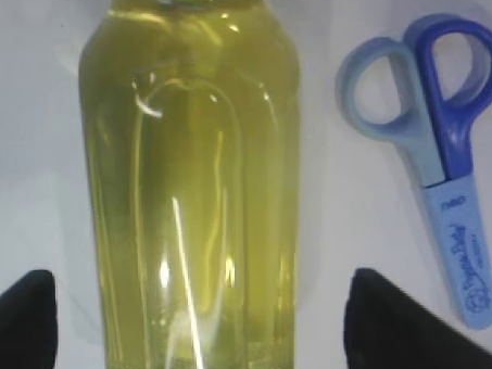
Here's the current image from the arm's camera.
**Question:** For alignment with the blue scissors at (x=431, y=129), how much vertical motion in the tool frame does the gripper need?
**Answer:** 1.8cm up

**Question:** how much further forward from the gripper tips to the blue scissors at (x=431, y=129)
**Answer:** roughly 7.9cm

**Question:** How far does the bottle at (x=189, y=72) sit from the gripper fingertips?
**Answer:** roughly 5.7cm

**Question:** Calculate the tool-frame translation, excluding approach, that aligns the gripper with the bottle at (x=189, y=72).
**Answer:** 0.3cm left, 4.7cm up

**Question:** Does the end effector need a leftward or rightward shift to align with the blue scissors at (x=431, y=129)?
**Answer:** right

